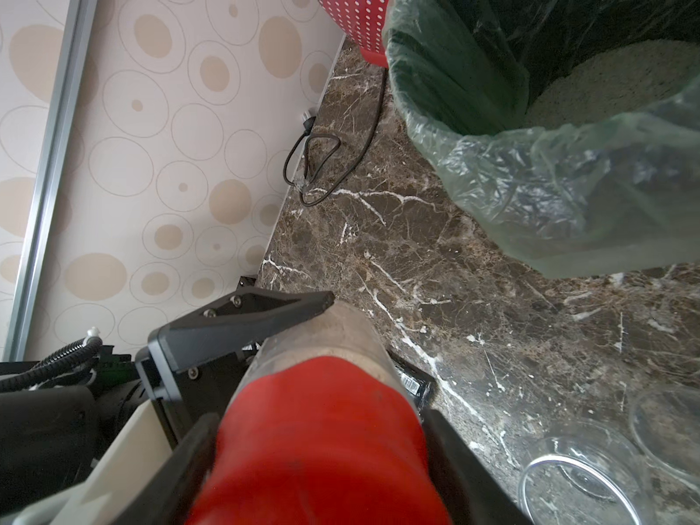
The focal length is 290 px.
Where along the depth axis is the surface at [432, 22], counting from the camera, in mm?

Roughly 216 mm.

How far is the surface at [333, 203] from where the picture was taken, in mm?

Estimated at 582 mm.

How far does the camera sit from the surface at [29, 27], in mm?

The surface at [29, 27] sits about 380 mm away.

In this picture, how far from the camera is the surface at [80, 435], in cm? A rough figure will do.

15 cm.

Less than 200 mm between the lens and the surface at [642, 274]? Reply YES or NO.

NO

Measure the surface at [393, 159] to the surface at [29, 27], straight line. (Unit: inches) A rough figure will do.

23 in

